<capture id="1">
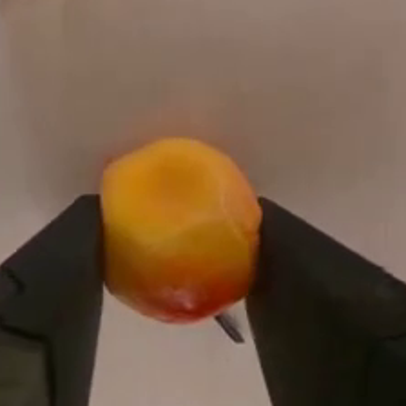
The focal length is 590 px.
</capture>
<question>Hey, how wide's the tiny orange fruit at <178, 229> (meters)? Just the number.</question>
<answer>0.024</answer>
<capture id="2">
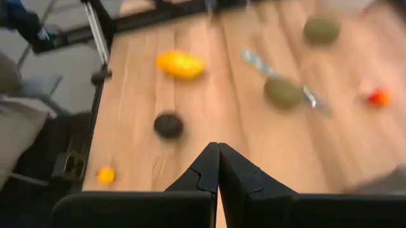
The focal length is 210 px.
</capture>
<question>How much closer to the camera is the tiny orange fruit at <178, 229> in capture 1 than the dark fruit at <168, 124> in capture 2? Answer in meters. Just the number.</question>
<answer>0.287</answer>
